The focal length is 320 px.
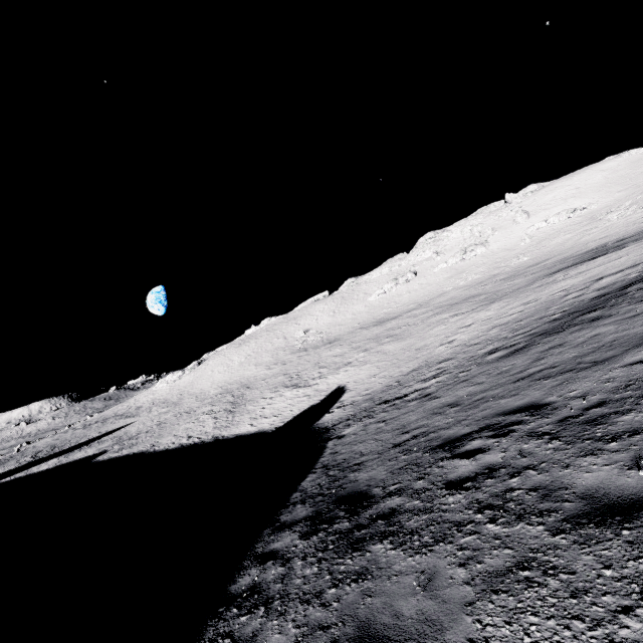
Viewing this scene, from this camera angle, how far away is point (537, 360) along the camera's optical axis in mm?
10773

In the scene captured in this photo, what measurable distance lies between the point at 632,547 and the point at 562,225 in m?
69.1

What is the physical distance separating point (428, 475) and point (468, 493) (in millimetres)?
1306

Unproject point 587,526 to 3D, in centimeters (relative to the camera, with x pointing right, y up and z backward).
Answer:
(261, -202, -316)

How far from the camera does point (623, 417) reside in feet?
15.9

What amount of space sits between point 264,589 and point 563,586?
395 cm

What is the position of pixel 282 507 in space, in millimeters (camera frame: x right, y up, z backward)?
(-1028, -4955, -8547)

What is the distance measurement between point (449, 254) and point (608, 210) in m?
28.6

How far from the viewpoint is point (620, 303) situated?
12.2 metres

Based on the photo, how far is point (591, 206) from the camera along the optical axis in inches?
2158

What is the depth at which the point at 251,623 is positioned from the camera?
408 centimetres

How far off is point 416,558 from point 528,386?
254 inches

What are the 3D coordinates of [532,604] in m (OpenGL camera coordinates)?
(1.73, -2.32, -2.63)

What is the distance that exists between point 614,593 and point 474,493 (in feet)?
7.53

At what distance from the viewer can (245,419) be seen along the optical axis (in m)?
36.4

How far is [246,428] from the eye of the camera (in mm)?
33250

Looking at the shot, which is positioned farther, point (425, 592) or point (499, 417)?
point (499, 417)

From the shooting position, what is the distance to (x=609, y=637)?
7.22ft

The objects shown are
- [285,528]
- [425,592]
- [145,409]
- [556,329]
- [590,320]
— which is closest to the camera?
[425,592]

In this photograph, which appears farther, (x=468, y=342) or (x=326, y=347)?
(x=326, y=347)

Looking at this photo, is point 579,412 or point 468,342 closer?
point 579,412

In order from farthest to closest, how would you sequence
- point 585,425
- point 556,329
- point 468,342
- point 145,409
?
point 145,409, point 468,342, point 556,329, point 585,425

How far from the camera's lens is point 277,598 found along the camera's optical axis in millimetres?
4371
